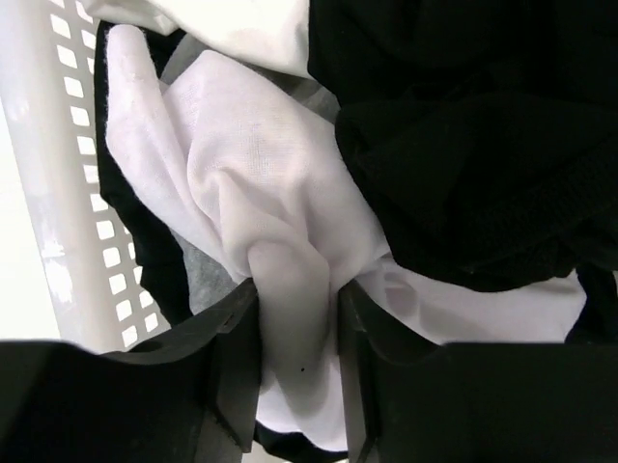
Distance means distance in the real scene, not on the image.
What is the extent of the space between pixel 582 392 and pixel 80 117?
6.02 inches

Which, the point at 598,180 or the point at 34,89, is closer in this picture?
the point at 598,180

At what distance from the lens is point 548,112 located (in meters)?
0.091

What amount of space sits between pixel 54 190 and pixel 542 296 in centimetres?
19.1

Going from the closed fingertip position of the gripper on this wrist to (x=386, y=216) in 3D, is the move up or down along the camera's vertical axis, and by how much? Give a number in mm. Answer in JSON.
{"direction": "up", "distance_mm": 23}

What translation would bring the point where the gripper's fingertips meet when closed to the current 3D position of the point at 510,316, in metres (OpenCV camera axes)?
(0.087, 0.018, 0.010)

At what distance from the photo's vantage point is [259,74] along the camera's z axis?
0.131 metres

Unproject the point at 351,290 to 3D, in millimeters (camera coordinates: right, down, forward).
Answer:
(10, 19, 116)

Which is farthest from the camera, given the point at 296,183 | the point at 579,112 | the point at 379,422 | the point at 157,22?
the point at 157,22

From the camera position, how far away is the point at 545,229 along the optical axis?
0.098 m

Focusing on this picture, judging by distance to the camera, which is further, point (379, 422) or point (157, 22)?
point (157, 22)

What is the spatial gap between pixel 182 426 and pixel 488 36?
0.109 metres

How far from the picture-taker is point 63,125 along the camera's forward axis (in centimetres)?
12.6

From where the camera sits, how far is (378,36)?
10.4cm

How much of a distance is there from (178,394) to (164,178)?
0.085m

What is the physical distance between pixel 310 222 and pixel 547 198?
67 mm

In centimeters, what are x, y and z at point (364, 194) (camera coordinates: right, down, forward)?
(1.5, -1.1, 12.1)

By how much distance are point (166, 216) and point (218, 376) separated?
0.070 meters

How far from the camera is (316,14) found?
0.116 m

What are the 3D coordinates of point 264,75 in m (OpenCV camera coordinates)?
(-0.020, -0.057, 0.141)

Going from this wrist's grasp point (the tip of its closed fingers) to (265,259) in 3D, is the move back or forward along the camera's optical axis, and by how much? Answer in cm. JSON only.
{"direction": "back", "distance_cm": 3.2}

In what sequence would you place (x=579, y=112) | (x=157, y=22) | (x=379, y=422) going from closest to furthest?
(x=379, y=422) < (x=579, y=112) < (x=157, y=22)

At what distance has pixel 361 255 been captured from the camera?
127 mm

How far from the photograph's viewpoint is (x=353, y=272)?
5.08 inches

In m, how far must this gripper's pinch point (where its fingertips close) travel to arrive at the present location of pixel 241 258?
0.036

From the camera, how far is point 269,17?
0.130 metres
